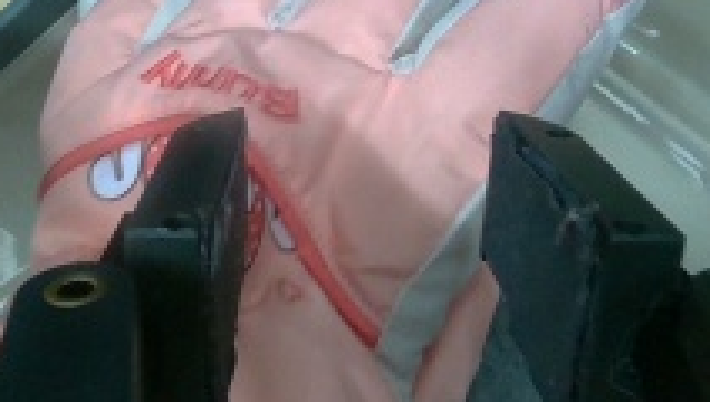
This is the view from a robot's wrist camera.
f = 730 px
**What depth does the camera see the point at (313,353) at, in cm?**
Approximately 11.1 cm.

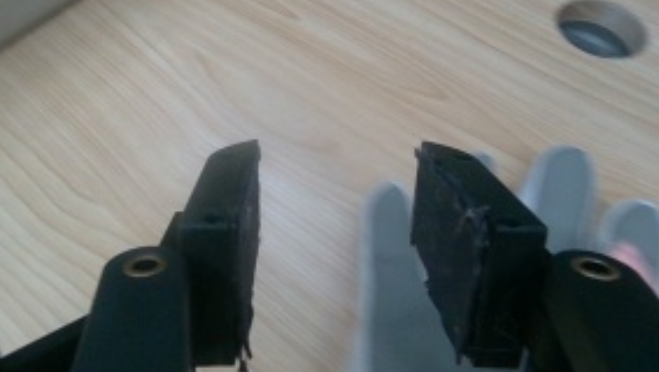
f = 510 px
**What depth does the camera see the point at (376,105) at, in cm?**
Approximately 26.1 cm.

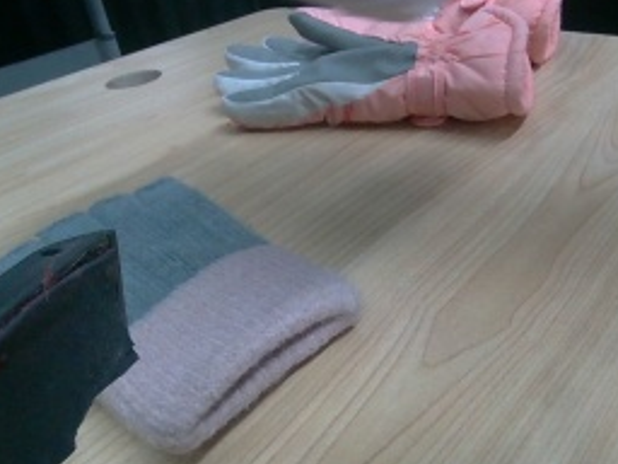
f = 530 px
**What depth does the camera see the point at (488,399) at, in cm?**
Approximately 15.2 cm.

